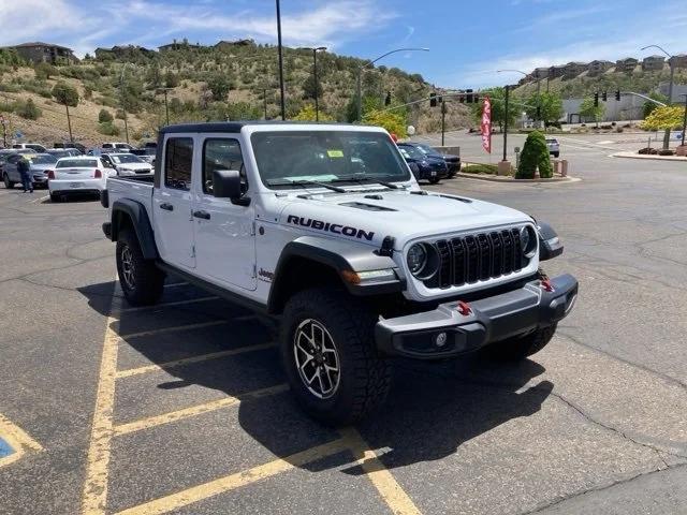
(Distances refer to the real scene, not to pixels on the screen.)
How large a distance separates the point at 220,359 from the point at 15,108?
68263 millimetres

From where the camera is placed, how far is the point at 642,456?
3.40 metres

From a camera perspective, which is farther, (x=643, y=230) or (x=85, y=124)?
(x=85, y=124)

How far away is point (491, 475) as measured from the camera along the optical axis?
3244mm

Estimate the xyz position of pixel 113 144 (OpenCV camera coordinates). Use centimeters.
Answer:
(-1790, -880, 4734)

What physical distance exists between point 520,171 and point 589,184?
3028 mm

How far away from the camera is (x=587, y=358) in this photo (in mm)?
4910

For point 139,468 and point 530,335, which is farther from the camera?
point 530,335

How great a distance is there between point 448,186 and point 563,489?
2074 cm

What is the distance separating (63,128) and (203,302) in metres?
65.6

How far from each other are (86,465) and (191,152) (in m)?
2.83

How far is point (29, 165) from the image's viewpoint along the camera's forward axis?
2531cm

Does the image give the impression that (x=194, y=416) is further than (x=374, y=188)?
No

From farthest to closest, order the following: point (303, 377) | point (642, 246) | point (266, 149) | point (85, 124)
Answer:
point (85, 124)
point (642, 246)
point (266, 149)
point (303, 377)

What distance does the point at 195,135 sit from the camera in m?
5.28

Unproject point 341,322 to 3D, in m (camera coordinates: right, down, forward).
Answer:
(-0.01, 0.38, 3.54)

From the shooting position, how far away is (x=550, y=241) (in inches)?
174

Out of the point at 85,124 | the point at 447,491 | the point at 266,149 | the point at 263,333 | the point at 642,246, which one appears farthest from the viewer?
the point at 85,124

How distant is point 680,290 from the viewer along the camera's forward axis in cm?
701

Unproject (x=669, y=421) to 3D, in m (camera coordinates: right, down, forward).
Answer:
(2.04, 1.02, 3.81)

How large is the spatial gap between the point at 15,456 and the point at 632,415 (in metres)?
3.77

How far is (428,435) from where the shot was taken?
371cm

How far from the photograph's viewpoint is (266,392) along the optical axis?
4.39 m
